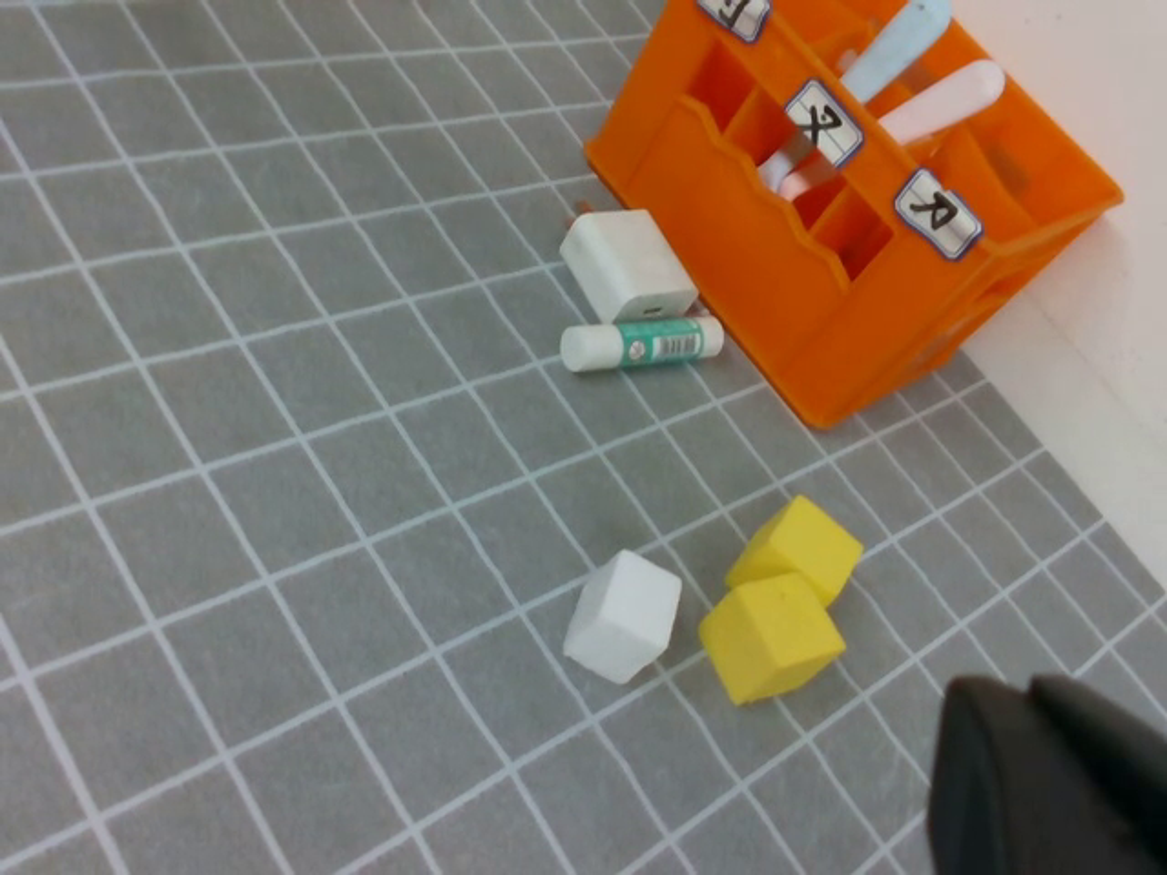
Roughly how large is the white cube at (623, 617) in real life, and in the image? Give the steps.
Real span ≈ 4.5 cm
Edge pixels: (596, 673), (652, 562)
Span in the image = √((652 − 596)² + (673 − 562)²) = 124 px
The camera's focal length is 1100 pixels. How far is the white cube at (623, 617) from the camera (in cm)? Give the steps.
Depth = focal length × real span / span in the image = 1100 × 4.5 / 124 = 39.9 cm
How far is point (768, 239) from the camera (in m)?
0.520
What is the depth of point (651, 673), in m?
0.415
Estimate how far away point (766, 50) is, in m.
0.491
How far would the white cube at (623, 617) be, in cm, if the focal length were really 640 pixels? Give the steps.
Depth = focal length × real span / span in the image = 640 × 4.5 / 124 = 23.2 cm
